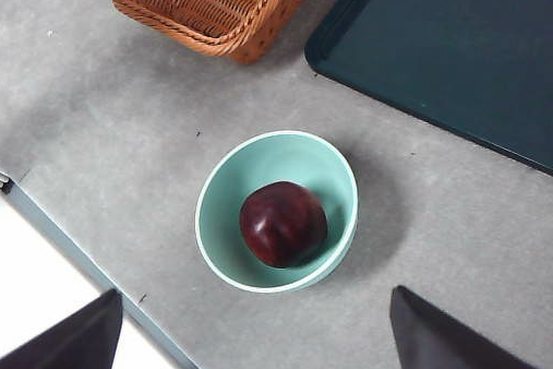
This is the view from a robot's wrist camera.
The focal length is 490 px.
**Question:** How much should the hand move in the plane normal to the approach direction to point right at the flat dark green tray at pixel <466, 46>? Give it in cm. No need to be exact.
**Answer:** 17 cm to the right and 3 cm up

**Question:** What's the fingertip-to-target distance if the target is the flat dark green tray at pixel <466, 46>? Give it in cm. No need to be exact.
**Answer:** Approximately 34 cm

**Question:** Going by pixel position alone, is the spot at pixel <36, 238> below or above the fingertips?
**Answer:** Above

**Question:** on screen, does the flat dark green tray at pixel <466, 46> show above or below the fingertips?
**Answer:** Above

